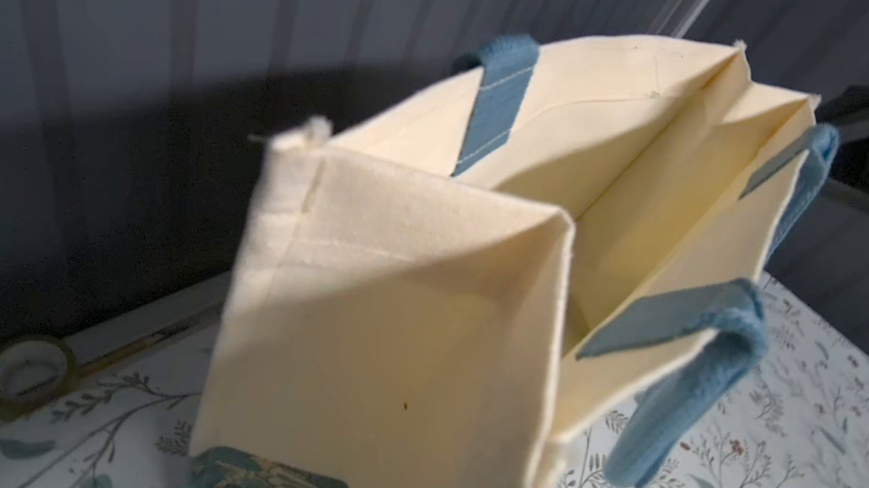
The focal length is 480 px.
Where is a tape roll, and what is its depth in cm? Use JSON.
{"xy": [30, 366], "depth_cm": 27.0}
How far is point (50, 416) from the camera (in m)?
0.26
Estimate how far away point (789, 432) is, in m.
0.48
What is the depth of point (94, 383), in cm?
27.6
